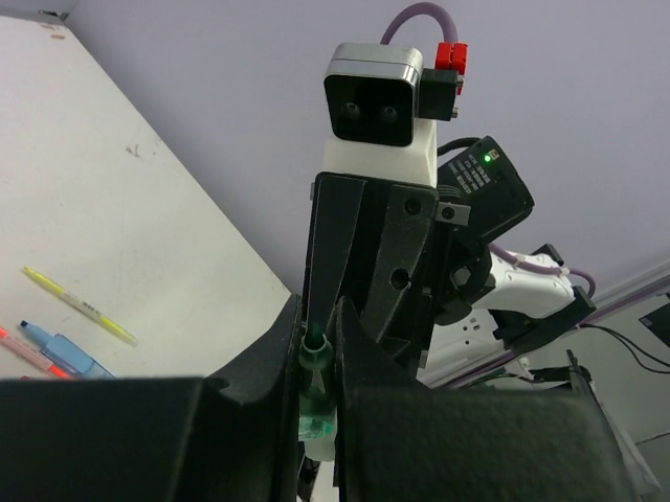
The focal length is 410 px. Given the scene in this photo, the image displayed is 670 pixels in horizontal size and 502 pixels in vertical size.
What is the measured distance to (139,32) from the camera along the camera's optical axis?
2.456 feet

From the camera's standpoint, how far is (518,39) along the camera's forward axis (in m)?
0.642

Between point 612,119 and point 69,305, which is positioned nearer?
point 69,305

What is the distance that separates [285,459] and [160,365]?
476 mm

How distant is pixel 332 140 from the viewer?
0.209 metres

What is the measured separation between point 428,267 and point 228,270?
565mm

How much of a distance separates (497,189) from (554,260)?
293mm

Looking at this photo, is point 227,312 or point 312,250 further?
point 227,312

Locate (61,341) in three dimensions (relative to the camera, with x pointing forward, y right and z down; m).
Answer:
(0.412, -0.286, 0.089)

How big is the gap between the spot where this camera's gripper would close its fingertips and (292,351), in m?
0.050

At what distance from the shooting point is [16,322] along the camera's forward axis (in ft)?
1.306

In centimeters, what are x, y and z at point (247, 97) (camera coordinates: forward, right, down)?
(75.7, -17.5, -29.1)

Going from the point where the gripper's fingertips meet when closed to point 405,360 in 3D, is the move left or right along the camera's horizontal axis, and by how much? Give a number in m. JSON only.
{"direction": "right", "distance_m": 0.040}

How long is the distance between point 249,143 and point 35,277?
0.453 metres

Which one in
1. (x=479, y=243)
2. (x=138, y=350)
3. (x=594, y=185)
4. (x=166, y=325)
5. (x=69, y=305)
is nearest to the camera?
(x=479, y=243)

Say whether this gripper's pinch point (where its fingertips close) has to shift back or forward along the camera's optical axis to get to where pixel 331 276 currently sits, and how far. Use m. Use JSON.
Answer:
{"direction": "forward", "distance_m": 0.030}

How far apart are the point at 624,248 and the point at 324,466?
2.110 ft

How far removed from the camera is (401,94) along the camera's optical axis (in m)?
0.176

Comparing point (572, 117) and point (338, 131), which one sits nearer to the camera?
point (338, 131)

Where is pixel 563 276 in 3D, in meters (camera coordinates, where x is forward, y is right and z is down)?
(0.473, 0.259, 0.026)

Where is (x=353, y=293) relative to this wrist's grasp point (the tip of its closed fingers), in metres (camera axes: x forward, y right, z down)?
(0.034, 0.013, -0.007)

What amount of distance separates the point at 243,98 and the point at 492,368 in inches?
28.67

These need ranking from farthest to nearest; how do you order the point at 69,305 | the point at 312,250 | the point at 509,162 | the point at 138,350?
the point at 138,350 > the point at 69,305 > the point at 509,162 > the point at 312,250

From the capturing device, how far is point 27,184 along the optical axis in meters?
0.489

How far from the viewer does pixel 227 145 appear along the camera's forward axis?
796 mm

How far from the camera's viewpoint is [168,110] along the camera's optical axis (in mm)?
789

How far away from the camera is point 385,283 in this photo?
0.173 metres
